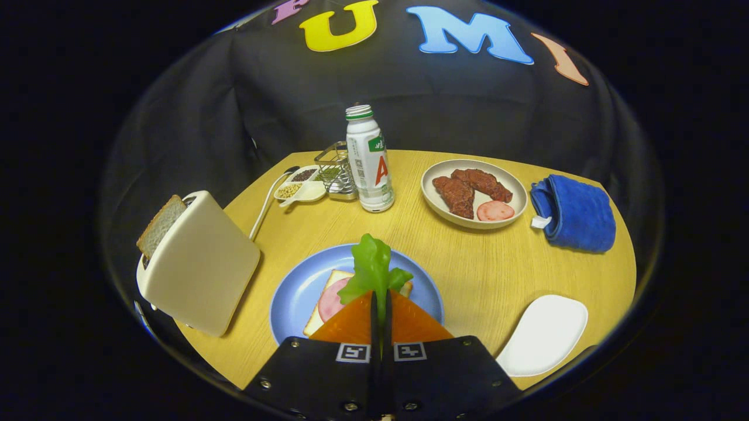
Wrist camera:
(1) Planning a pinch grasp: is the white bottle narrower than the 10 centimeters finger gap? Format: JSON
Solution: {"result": true}
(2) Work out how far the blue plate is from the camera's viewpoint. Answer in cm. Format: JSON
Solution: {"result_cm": 21.3}
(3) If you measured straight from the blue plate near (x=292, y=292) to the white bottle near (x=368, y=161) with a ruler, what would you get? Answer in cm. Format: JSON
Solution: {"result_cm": 23.6}
